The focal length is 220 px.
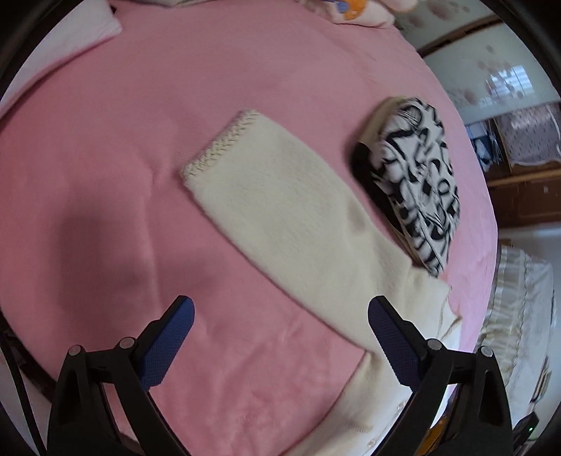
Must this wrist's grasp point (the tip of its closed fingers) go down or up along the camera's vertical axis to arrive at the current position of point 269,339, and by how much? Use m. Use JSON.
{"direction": "down", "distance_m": 0.092}

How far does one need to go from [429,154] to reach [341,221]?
0.909 feet

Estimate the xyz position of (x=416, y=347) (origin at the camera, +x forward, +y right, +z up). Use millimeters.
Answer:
(61, 51, -41)

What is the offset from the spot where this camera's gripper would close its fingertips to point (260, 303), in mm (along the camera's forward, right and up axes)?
(117, -22, -44)

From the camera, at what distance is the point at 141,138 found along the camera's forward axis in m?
0.193

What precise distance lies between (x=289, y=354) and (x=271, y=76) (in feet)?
1.341

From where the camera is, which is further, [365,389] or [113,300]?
[365,389]

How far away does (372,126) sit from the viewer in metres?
0.334

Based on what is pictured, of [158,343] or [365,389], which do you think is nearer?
[158,343]

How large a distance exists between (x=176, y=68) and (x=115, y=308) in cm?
31.9

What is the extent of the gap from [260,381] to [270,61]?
485 millimetres

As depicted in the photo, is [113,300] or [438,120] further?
[438,120]

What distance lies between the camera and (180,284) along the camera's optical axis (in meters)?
0.211

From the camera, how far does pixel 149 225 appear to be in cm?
20.0

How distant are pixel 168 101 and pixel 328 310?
0.355 metres

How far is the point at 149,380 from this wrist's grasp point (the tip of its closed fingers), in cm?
9.0

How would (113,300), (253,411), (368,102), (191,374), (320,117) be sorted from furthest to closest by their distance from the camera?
(368,102) → (320,117) → (253,411) → (191,374) → (113,300)

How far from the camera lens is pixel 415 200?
300 mm

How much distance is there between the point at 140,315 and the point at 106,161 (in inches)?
6.99

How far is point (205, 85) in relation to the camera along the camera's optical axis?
0.227m

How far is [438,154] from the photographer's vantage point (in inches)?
14.47

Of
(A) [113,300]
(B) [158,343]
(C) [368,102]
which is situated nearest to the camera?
(B) [158,343]

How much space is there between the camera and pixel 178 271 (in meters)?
0.211

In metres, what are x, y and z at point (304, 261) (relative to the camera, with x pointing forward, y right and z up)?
(0.273, 0.032, -0.030)

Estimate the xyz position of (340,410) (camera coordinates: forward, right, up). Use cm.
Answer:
(29.0, 11.2, -31.8)

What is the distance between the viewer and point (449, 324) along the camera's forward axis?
47.4cm

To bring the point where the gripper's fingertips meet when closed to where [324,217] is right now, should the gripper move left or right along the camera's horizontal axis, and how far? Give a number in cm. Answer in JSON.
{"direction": "right", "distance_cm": 6.2}
